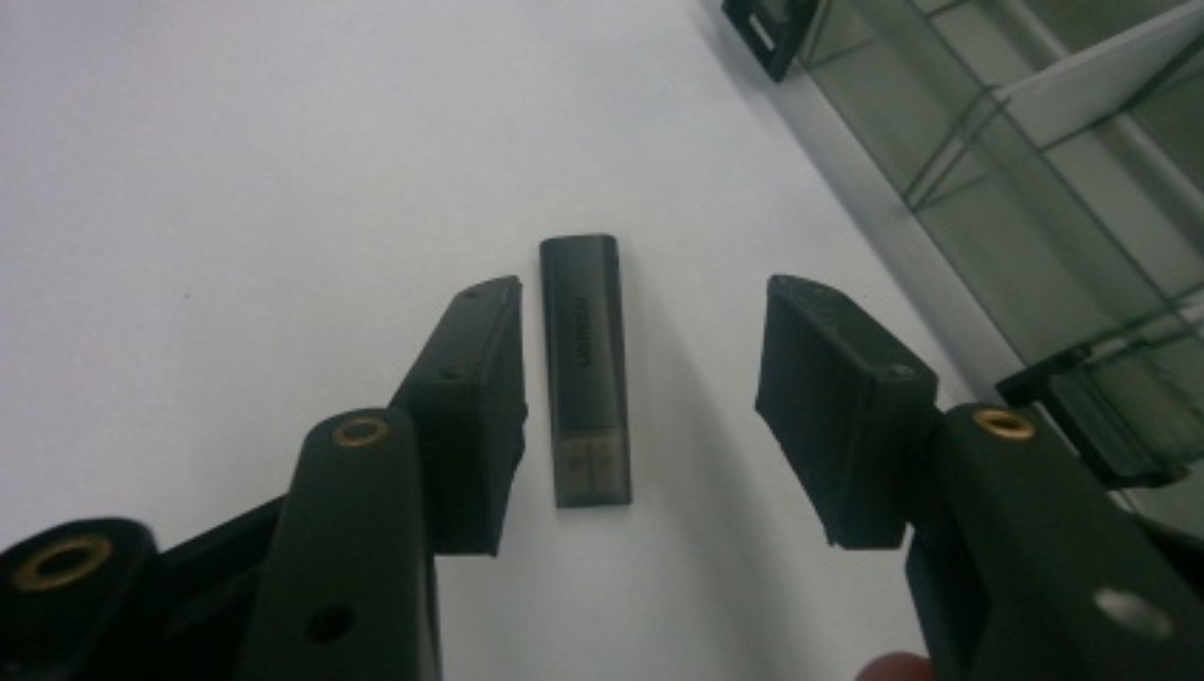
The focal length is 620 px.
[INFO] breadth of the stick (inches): 0.6
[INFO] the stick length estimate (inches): 2.3
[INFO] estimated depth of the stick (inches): 5.3
